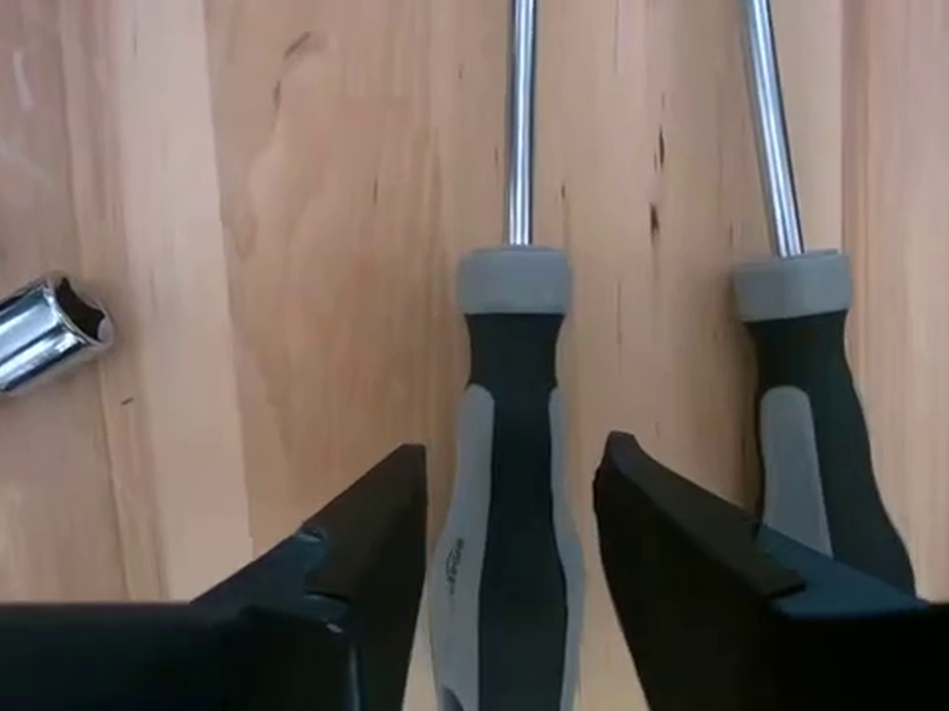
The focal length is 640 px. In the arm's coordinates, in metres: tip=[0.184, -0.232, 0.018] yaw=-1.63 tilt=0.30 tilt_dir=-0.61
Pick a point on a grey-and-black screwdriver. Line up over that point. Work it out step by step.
Grey-and-black screwdriver: at (507, 455)
Where the gripper would land: (497, 462)
Gap right in the picture ≈ 0.002 m
Gap up in the picture ≈ 0.001 m
Picture right, in the arm's axes = (cos(yaw), sin(yaw)) = (cos(-1.63), sin(-1.63)) = (-0.059, -0.998)
Picture up, in the arm's axes = (-sin(yaw), cos(yaw)) = (0.998, -0.059)
Move = gap right × picture right + gap up × picture up = 0.002 × (-0.059, -0.998) + 0.001 × (0.998, -0.059) = (0.001, -0.002) m
New position = tip + move = (0.184, -0.232) + (0.001, -0.002) = (0.185, -0.234) m
Distance to move = √(0.001² + (-0.002)²) = 0.002 m
Lined up already (within 0.02 m)? 0.002 < 0.02, so yes
